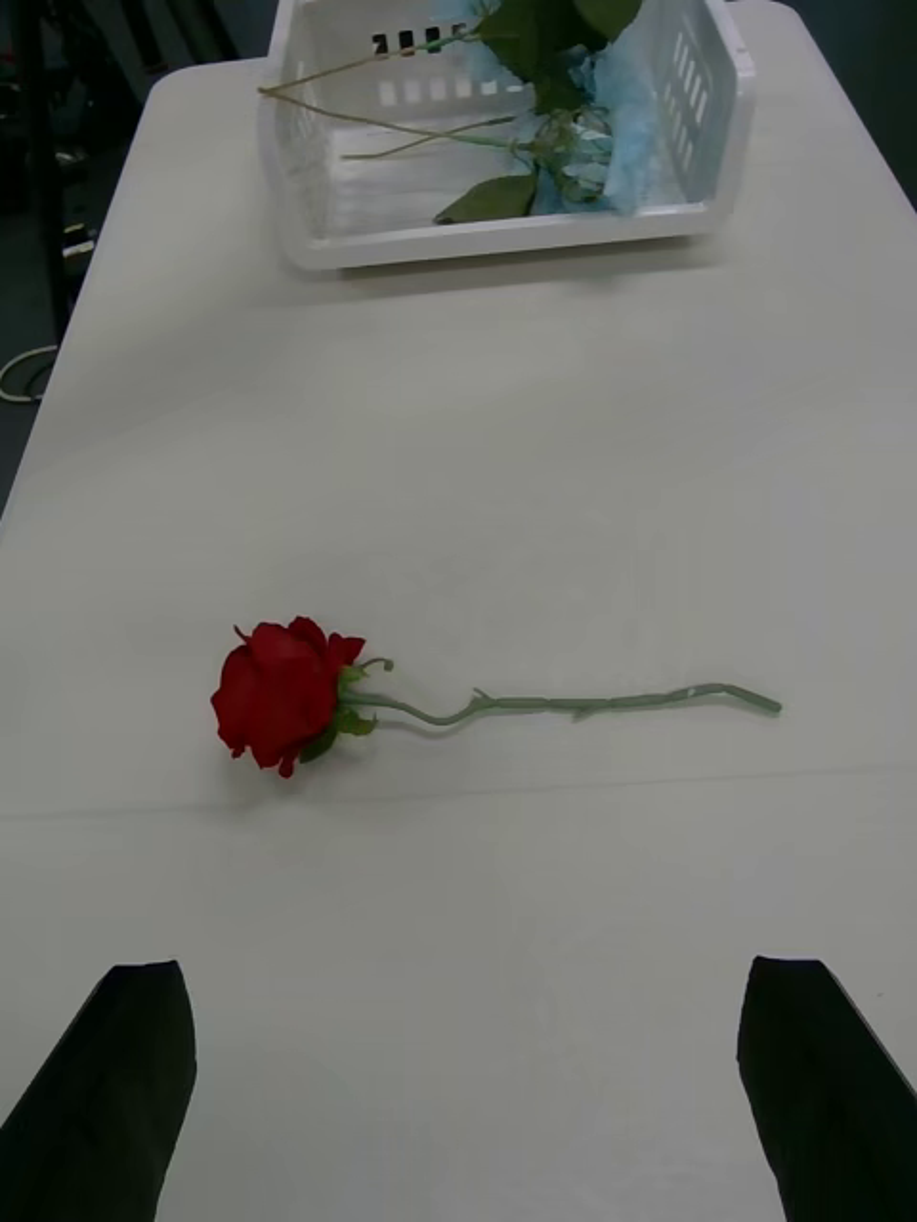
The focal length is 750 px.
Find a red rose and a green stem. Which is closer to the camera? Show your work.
Red rose: at (277, 694), depth ≈ 37.9 cm
Green stem: at (478, 701), depth ≈ 43.0 cm
Compare the depths: 37.9 < 43.0
Answer: red rose
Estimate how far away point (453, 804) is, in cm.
40.1
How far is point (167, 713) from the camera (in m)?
0.45
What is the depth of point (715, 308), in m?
0.58
